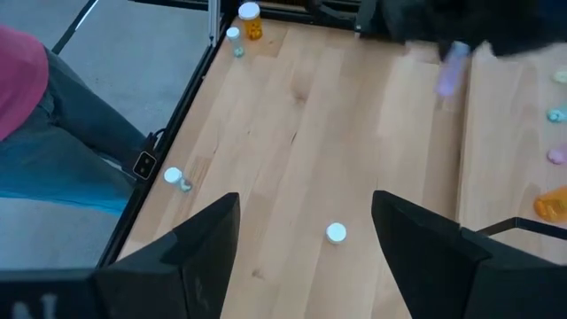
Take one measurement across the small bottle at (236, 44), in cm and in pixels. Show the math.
Real span ≈ 6.5 cm
Edge pixels: (230, 27), (241, 56)
Span in the image = √((241 - 230)² + (56 - 27)²) = 31 px
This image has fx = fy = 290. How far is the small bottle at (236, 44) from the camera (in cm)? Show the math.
Depth = focal length × real span / span in the image = 290 × 6.5 / 31 = 60.8 cm
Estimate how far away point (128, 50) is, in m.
1.828
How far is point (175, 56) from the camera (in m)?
1.741
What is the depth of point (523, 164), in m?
0.427
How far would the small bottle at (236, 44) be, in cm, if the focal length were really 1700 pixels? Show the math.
Depth = focal length × real span / span in the image = 1700 × 6.5 / 31 = 356.5 cm
